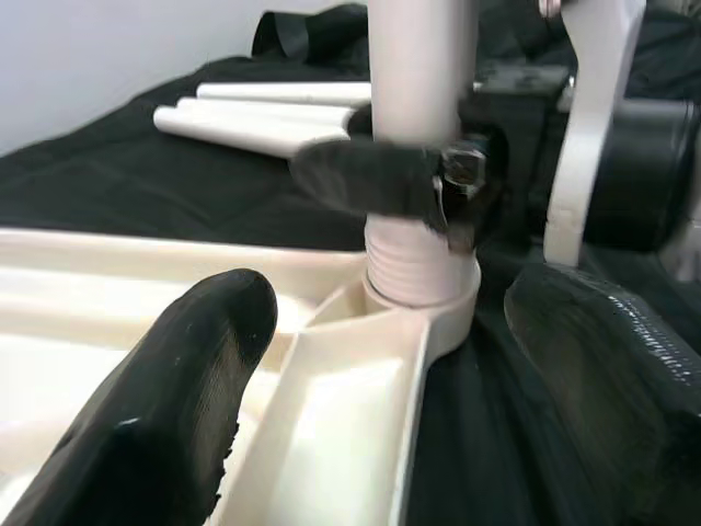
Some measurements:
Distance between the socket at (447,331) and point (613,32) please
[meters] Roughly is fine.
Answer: I get 0.13m.
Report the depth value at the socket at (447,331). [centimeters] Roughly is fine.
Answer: I'd say 20cm.
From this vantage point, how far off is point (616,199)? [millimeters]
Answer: Maybe 127mm.
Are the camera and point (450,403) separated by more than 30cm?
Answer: no
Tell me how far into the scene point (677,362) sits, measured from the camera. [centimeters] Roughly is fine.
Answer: 6cm.
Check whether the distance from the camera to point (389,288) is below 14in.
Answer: yes
